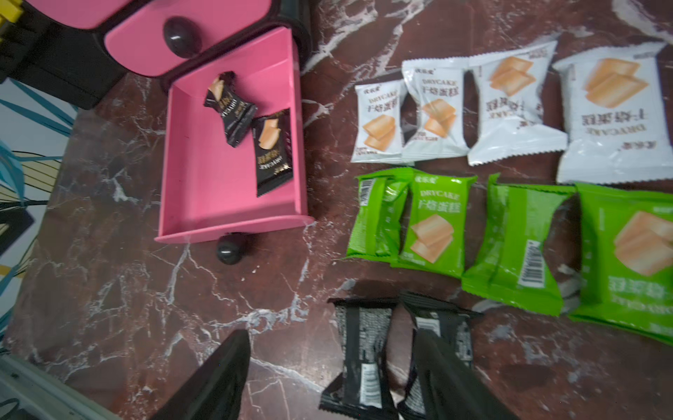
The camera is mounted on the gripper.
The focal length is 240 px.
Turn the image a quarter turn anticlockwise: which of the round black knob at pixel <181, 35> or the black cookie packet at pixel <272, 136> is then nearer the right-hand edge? the black cookie packet
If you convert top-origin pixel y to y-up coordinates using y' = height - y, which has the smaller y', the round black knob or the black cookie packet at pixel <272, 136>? the black cookie packet
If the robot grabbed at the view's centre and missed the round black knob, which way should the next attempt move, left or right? left
